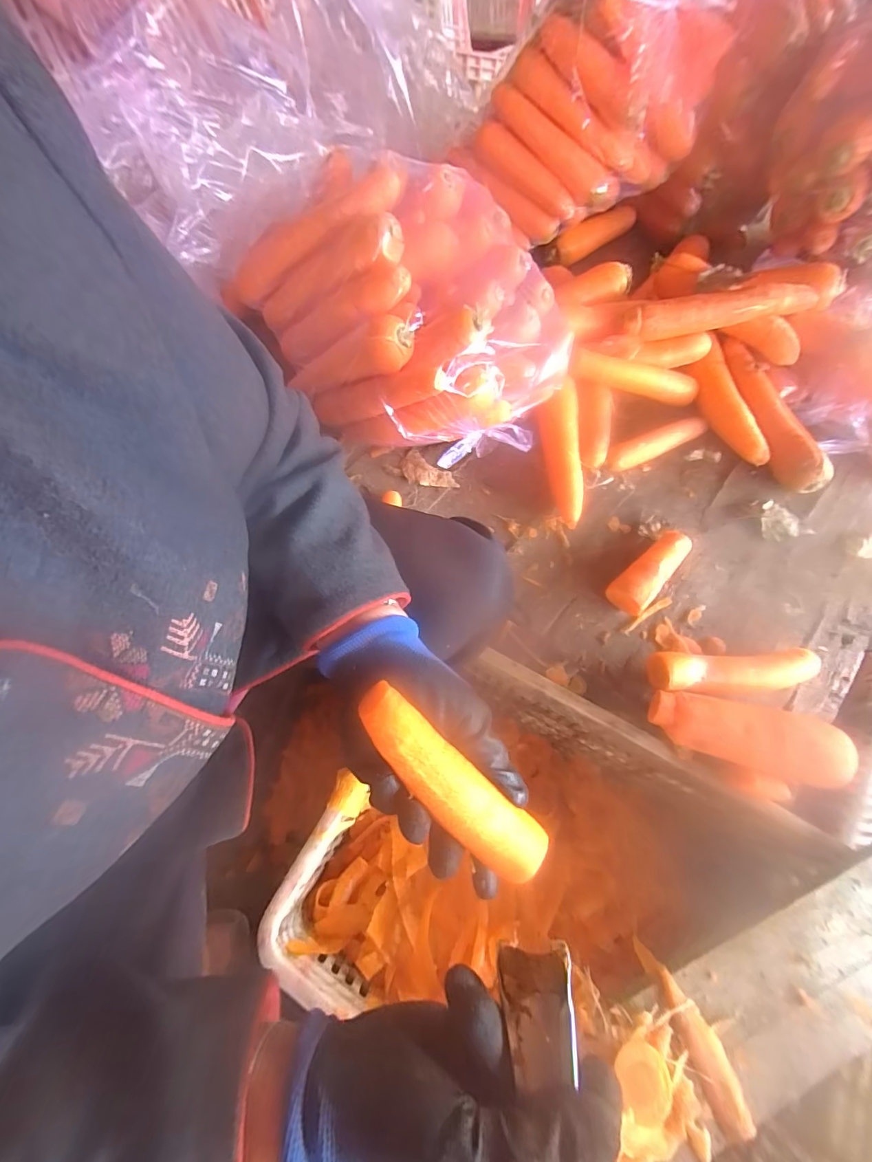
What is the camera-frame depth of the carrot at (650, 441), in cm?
58.7
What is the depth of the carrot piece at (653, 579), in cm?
50.7
